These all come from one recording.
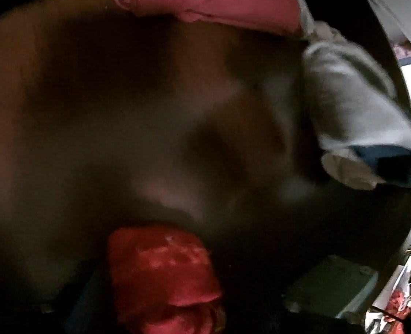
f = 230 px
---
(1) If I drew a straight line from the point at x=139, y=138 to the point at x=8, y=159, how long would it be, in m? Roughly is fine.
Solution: about 0.07 m
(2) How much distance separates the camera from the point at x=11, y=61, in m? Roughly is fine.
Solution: about 0.08 m
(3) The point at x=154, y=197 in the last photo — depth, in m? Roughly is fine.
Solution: about 0.11 m
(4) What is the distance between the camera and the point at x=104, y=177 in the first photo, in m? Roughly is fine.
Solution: about 0.10 m
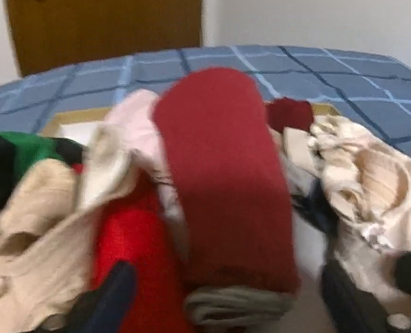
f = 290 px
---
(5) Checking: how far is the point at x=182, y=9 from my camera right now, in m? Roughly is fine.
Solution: about 1.25 m
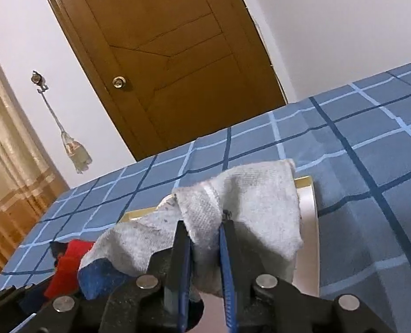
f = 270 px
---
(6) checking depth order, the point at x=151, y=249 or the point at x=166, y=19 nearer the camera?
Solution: the point at x=151, y=249
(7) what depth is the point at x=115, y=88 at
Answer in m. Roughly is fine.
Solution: about 1.28 m
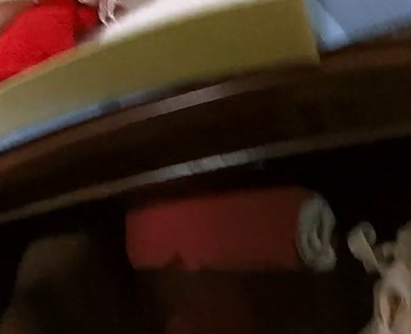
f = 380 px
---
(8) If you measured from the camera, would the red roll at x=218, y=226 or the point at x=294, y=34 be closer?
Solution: the point at x=294, y=34
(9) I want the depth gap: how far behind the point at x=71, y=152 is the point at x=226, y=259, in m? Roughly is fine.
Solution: about 0.07 m
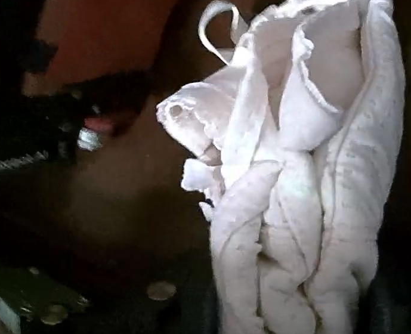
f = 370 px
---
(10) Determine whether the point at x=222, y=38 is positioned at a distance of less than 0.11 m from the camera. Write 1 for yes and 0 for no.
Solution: 0
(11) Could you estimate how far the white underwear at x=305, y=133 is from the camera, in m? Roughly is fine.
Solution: about 0.09 m
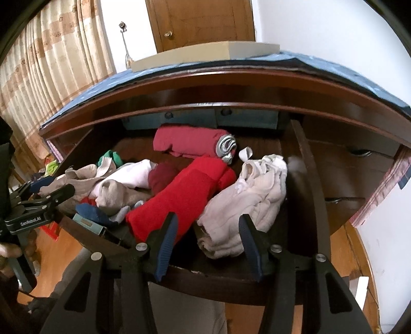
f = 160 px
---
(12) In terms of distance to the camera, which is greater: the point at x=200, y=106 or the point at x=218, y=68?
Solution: the point at x=200, y=106
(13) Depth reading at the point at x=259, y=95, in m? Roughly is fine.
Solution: about 0.18 m
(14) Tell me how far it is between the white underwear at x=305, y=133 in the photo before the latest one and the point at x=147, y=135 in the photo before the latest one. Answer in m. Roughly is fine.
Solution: about 0.11 m
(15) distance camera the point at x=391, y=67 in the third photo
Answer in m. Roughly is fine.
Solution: about 0.66 m
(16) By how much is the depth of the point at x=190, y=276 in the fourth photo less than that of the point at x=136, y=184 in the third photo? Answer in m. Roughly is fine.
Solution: 0.33 m
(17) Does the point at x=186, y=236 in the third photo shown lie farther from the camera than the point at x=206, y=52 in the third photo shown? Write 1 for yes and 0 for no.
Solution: 0
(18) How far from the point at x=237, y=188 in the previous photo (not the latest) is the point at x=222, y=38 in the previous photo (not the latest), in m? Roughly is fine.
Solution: about 0.10 m
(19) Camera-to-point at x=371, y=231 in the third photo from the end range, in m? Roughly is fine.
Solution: about 0.23 m
